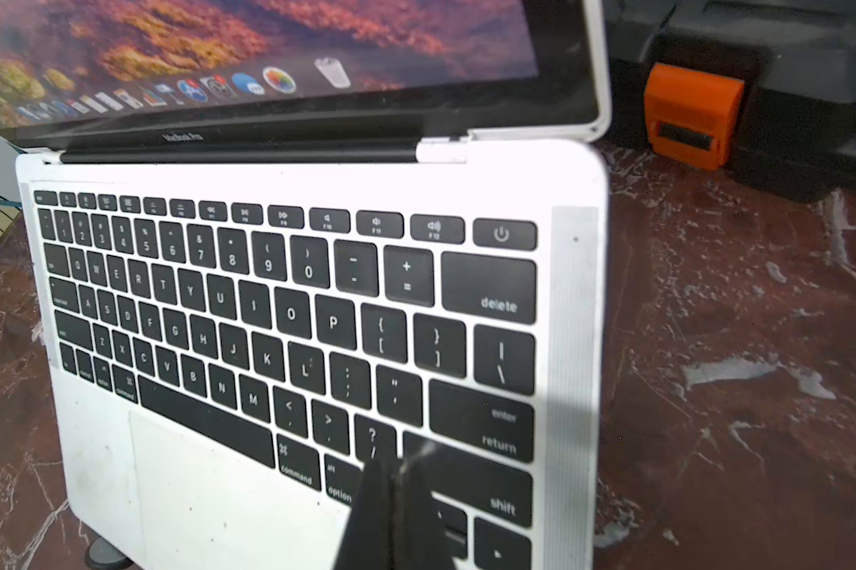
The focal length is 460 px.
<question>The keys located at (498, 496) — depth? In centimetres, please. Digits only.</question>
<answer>13.2</answer>
